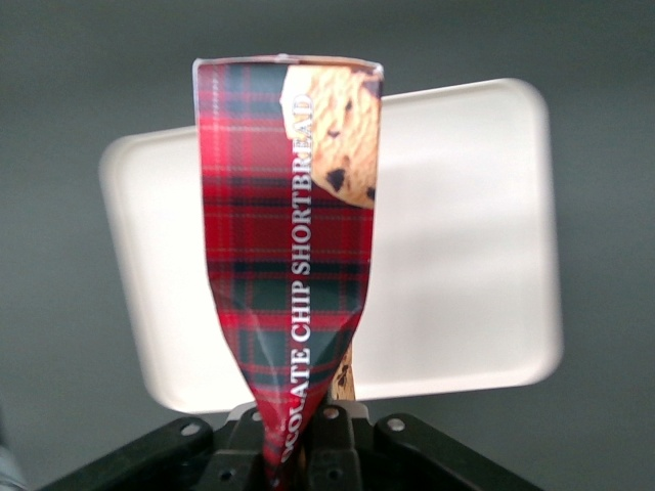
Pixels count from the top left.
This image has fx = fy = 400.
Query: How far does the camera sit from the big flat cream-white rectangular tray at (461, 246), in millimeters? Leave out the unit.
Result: 337
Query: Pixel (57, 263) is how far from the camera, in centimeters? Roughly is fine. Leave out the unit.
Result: 38
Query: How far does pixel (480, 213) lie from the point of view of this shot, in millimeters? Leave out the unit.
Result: 331
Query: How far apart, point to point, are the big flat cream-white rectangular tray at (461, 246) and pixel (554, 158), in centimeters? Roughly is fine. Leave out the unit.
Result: 10
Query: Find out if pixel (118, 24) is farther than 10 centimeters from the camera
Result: Yes
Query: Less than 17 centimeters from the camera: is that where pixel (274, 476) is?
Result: Yes
